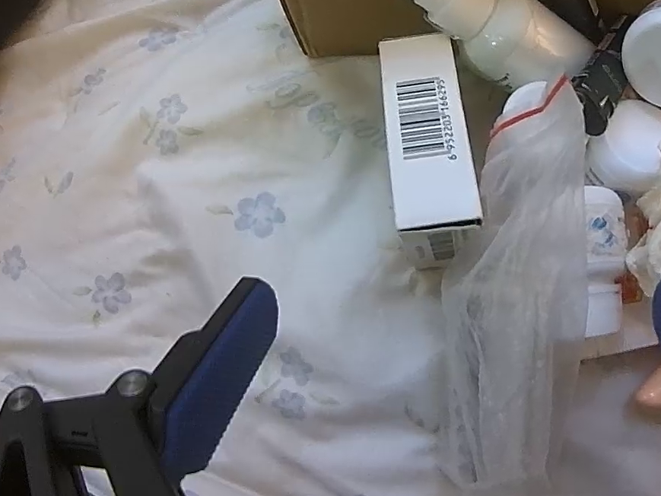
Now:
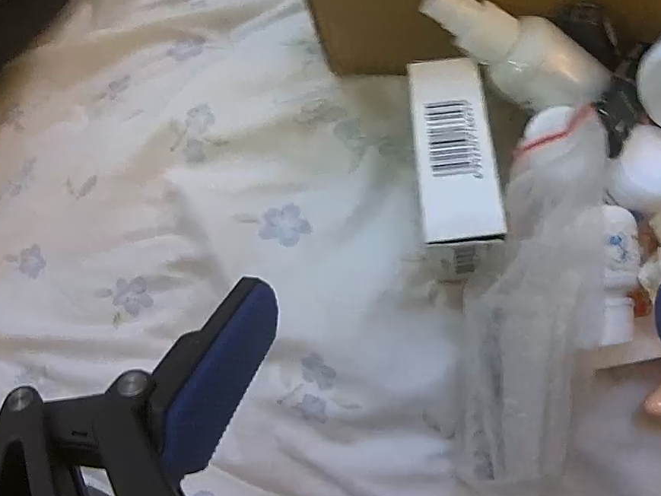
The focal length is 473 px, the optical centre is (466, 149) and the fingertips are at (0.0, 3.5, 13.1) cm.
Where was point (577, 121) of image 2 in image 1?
[554, 95]
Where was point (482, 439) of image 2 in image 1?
[464, 436]
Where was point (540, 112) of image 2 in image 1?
[517, 89]
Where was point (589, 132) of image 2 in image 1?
[567, 108]
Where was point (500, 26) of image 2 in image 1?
out of view
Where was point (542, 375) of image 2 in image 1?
[522, 370]
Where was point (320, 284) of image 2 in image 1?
[296, 276]
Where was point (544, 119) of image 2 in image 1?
[520, 95]
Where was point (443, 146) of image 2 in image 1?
[415, 127]
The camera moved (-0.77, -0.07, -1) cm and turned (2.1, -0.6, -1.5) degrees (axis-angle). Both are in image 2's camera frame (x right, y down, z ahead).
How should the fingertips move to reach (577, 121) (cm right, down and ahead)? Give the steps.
In image 1: (554, 95)
Lens distortion: too large to triangulate
Depth by eye ≈ 19.2 cm
Right of the camera = (x - centre x) × depth / focal length = (577 - 466) × 19.2 / 473 = 4.5 cm
Down from the camera = (y - centre y) × depth / focal length = (121 - 149) × 19.2 / 473 = -1.1 cm
Offset = (right, down, depth) - fingertips = (4.5, -1.1, 19.2) - (0.0, 3.5, 13.1) = (4.5, -4.6, 6.1) cm
Is that point where the fingertips would close? no
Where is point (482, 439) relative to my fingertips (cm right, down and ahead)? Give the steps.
In image 1: (464, 436)
Lens distortion: too large to triangulate
Depth by eye ≈ 17.1 cm
Right of the camera ≈ 0.7 cm
Down from the camera ≈ 12.1 cm
Offset = (right, down, depth) - fingertips = (0.7, 12.1, 17.1) - (0.0, 3.5, 13.1) = (0.7, 8.6, 4.0) cm
Is that point where the fingertips would close? no
